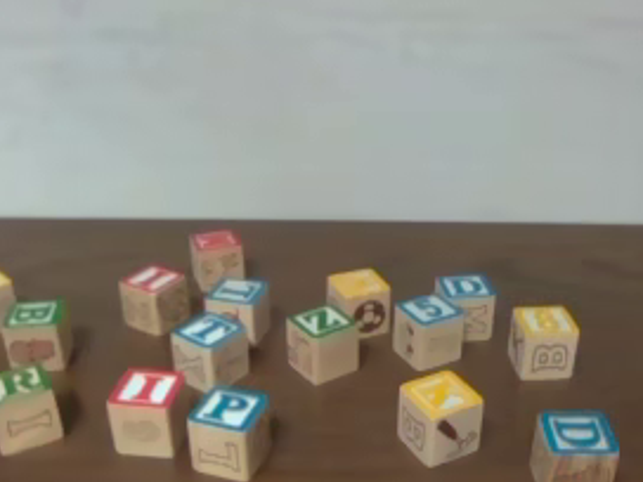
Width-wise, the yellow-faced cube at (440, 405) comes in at 3.7 centimeters.
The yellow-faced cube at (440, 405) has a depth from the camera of 35.2 centimeters.
